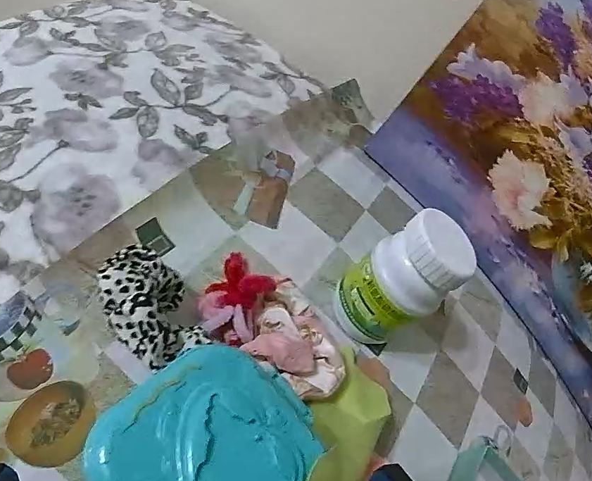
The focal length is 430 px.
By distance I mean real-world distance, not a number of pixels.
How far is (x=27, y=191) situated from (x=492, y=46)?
437 mm

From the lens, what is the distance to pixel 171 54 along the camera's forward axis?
433 mm

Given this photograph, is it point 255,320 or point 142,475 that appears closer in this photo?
point 142,475

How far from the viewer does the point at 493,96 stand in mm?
397

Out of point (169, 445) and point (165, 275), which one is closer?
point (169, 445)

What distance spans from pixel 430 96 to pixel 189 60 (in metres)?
0.253

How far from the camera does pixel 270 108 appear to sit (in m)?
0.444

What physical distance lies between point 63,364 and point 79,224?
99 mm

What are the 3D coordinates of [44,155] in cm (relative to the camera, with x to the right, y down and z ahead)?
(-17.9, -7.2, 28.0)

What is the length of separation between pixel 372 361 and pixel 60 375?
216 mm

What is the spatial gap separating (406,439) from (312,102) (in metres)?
0.331

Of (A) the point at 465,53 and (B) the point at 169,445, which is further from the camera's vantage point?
(A) the point at 465,53

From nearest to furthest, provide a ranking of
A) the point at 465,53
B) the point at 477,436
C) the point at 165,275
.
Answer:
the point at 165,275
the point at 477,436
the point at 465,53

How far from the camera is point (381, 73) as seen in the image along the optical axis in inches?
20.19

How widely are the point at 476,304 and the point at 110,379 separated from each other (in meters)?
0.359

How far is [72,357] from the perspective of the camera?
0.206m

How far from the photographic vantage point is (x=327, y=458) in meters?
0.154

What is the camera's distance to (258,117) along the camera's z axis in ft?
1.388

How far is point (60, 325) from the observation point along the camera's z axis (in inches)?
8.37

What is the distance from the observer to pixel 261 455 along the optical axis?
0.461ft

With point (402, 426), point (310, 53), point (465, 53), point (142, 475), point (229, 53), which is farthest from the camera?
point (310, 53)

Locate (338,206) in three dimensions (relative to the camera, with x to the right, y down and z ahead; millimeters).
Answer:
(39, -31, 393)

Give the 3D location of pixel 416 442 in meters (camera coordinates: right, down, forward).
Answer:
(0.096, 0.142, 0.289)
